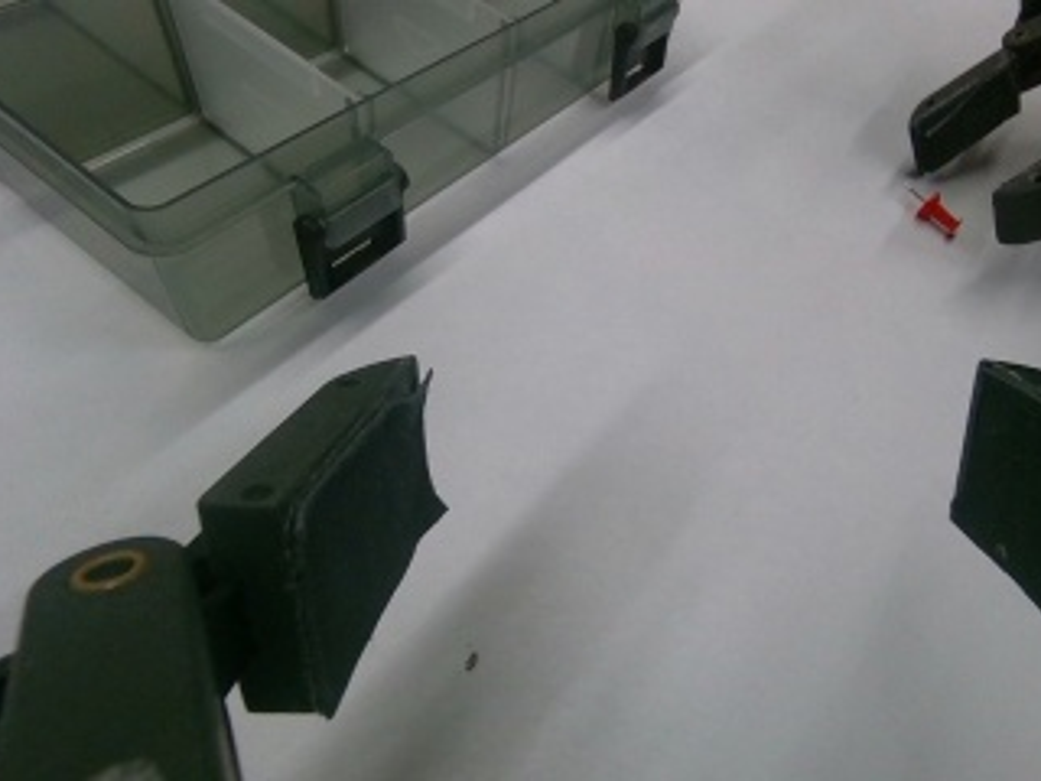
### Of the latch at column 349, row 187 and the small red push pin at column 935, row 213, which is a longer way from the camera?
The small red push pin

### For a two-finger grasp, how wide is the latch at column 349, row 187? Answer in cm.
~2.8 cm

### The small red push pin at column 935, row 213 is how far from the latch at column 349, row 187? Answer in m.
~0.180 m

